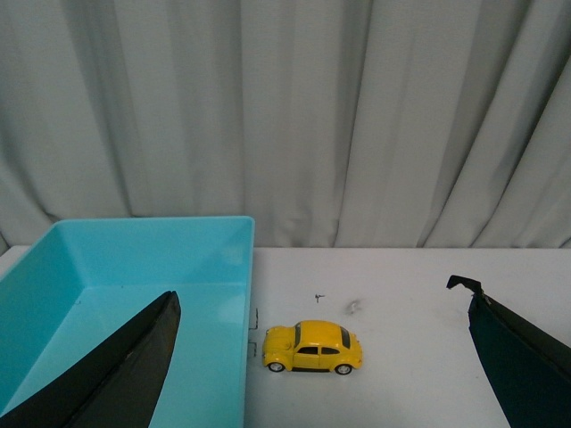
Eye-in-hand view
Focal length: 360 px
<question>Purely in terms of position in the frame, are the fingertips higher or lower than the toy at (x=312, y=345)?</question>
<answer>The fingertips are higher in the frame.</answer>
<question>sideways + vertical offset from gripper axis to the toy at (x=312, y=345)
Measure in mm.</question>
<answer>You'd move 19 millimeters right and 222 millimeters down.</answer>
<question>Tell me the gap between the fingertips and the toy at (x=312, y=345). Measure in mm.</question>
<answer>280 millimeters in a straight line.</answer>
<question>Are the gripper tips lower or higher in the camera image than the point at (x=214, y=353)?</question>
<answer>In the camera image, the gripper tips appear higher than the point at (x=214, y=353).</answer>
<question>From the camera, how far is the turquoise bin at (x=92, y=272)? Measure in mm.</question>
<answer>464 millimeters.</answer>
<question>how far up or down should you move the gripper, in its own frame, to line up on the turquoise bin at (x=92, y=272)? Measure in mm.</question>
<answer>You'd move 223 millimeters down.</answer>
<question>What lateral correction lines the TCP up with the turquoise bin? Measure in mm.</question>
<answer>Just about 261 millimeters left.</answer>
